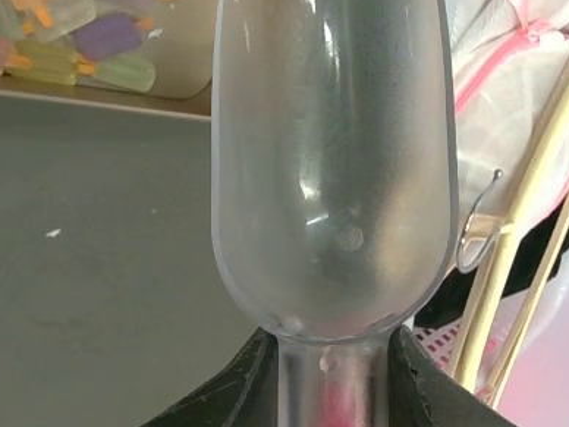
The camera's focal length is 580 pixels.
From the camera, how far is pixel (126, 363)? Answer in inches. Pixel (126, 363) sits about 13.2in away.
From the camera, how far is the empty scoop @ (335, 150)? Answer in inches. The empty scoop @ (335, 150) sits about 5.2in away.
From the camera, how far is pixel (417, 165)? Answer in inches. Pixel (417, 165) sits about 5.3in away.
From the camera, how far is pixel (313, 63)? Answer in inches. Pixel (313, 63) sits about 5.2in away.
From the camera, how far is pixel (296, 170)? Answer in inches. Pixel (296, 170) sits about 5.3in away.
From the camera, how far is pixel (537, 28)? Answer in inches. Pixel (537, 28) sits about 12.4in away.
